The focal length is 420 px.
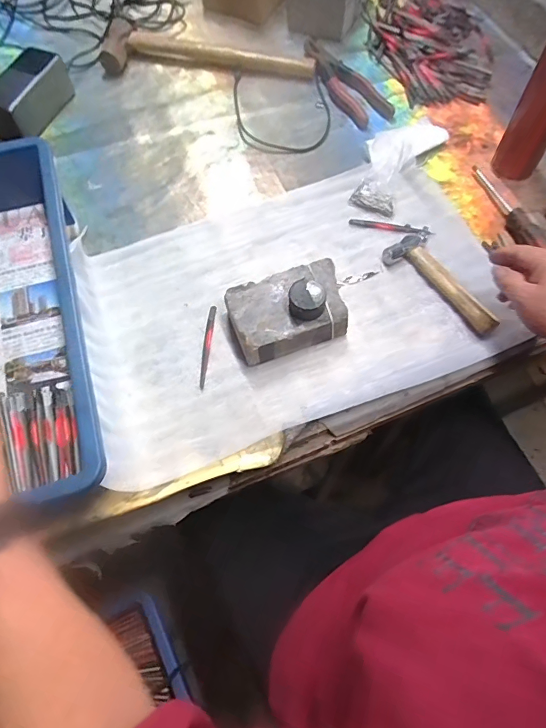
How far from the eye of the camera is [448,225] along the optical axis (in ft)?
1.83

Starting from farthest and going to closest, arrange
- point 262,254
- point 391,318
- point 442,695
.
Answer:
point 262,254 → point 391,318 → point 442,695

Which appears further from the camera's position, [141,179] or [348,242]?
[141,179]

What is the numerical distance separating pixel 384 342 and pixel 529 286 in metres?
0.15

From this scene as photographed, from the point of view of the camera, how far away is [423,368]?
0.45m

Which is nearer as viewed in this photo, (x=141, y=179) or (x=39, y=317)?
(x=39, y=317)

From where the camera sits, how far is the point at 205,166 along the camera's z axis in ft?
2.04

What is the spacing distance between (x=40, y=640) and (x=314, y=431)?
0.28m

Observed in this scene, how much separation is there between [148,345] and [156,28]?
58.8 centimetres

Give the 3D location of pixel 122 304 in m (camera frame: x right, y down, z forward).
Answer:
(-0.172, -0.064, 0.510)

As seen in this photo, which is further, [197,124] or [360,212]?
[197,124]

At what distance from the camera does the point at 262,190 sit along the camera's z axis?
1.952ft

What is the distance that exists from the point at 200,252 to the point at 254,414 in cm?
23.1

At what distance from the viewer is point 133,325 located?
0.50 meters

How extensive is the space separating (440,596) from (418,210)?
1.591ft

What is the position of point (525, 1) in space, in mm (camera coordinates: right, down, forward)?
(394, -555, 704)

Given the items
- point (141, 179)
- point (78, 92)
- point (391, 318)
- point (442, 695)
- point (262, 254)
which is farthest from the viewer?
point (78, 92)

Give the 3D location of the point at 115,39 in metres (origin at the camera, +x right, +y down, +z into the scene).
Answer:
(-0.242, -0.497, 0.742)

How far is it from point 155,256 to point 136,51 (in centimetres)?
43.0

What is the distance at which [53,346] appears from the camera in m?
0.49

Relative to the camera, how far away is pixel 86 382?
15.27 inches

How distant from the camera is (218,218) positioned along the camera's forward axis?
1.897 ft

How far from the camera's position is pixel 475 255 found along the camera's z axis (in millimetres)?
535
